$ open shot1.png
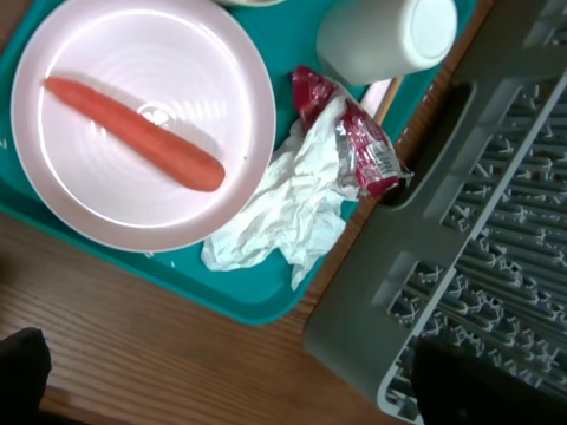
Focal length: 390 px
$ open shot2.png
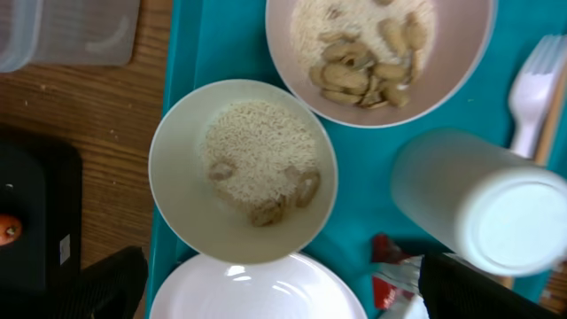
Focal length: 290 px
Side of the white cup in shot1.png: right.
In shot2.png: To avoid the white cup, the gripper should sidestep left.
